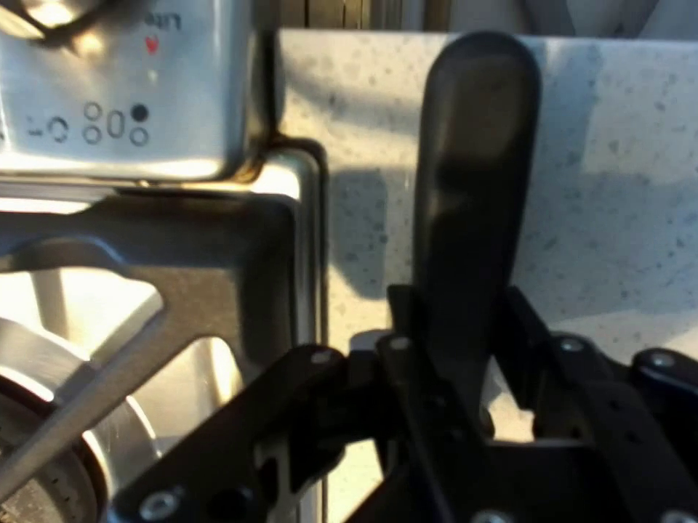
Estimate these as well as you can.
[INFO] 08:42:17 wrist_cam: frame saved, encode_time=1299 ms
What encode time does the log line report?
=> 1299 ms
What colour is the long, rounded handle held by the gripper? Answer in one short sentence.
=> The handle is black.
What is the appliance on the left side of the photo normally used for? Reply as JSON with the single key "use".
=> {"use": "cooking food"}
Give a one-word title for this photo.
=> Kitchen
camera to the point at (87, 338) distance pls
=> 9.0 in
